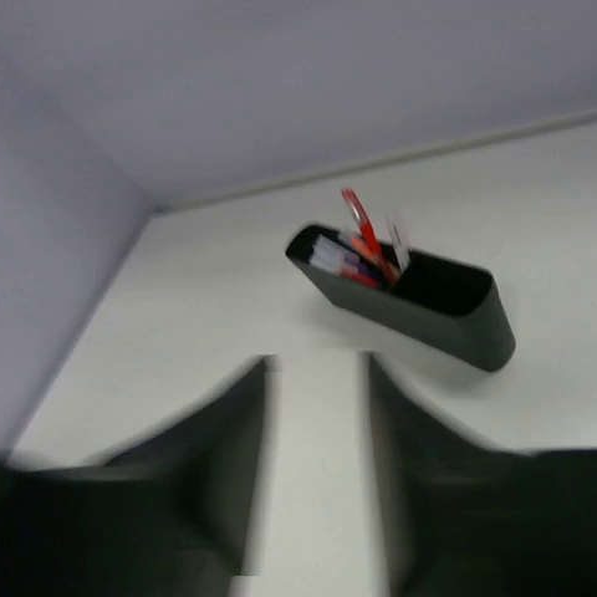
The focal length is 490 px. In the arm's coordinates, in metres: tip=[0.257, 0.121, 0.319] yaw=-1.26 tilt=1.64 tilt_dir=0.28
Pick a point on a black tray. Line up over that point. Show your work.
Black tray: pixel (444, 301)
Spot straight below the gripper: (529, 592)
Offset right in the picture ~ -0.004 m
Offset up in the picture ~ 0.235 m
Picture right, in the arm's axes = (cos(yaw), sin(yaw)) = (cos(-1.26), sin(-1.26)) = (0.306, -0.952)
Picture up, in the arm's axes = (-sin(yaw), cos(yaw)) = (0.952, 0.306)
Move = offset right * picture right + offset up * picture up = -0.004 * (0.306, -0.952) + 0.235 * (0.952, 0.306) = (0.222, 0.076) m
Goal = tip + move = (0.257, 0.121) + (0.222, 0.076) = (0.479, 0.197) m
Length of the move = sqrt(0.222**2 + 0.076**2) = 0.235 m
Lined up to begin with (within 0.02 m)? 0.235 >= 0.02, so no
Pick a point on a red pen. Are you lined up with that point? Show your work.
Red pen: pixel (350, 198)
Spot straight below the gripper: (529, 592)
Offset right in the picture ~ -0.051 m
Offset up in the picture ~ 0.306 m
Picture right, in the arm's axes = (cos(yaw), sin(yaw)) = (cos(-1.26), sin(-1.26)) = (0.306, -0.952)
Picture up, in the arm's axes = (-sin(yaw), cos(yaw)) = (0.952, 0.306)
Move = offset right * picture right + offset up * picture up = -0.051 * (0.306, -0.952) + 0.306 * (0.952, 0.306) = (0.276, 0.142) m
Goal = tip + move = (0.257, 0.121) + (0.276, 0.142) = (0.533, 0.263) m
Length of the move = sqrt(0.276**2 + 0.142**2) = 0.310 m
Lined up (within 0.02 m)? 0.310 >= 0.02, so no
